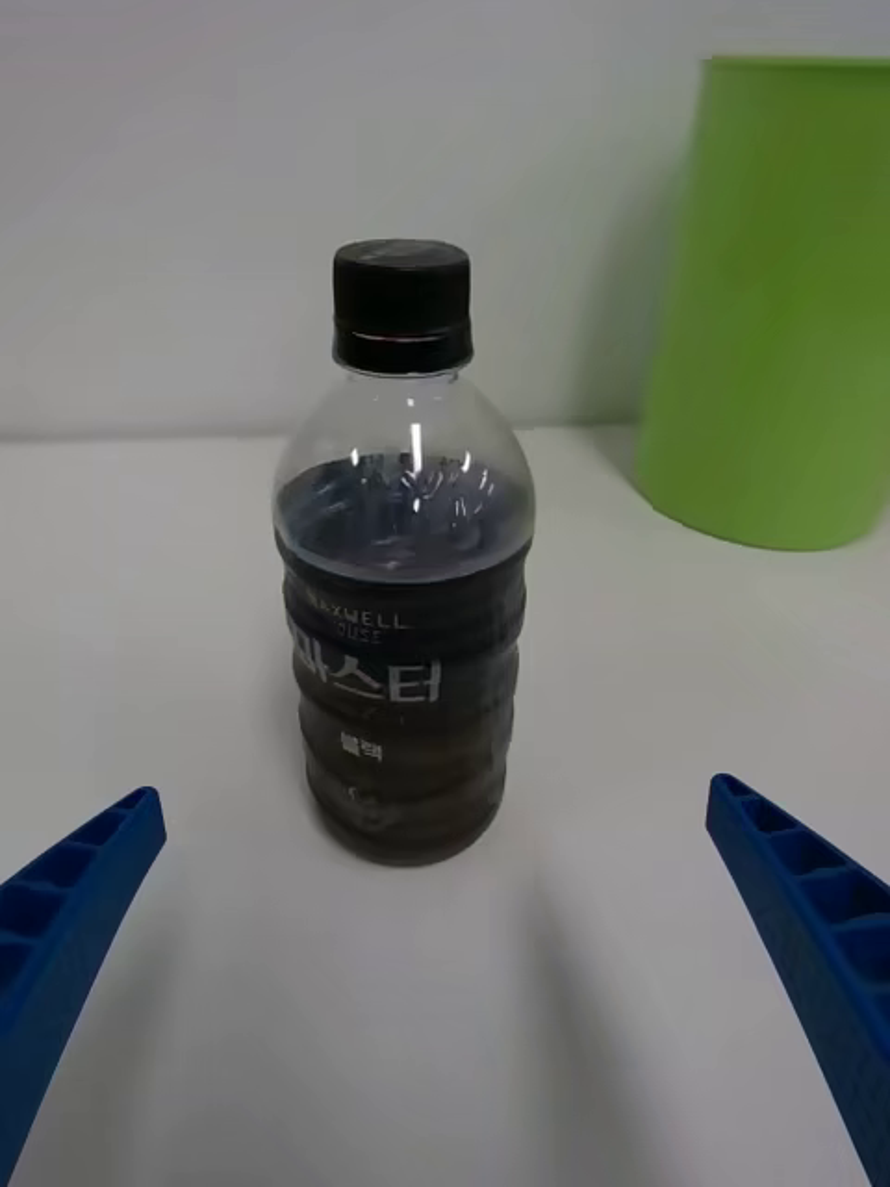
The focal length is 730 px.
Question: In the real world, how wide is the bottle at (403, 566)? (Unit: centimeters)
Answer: About 6.2 cm, judging by the image.

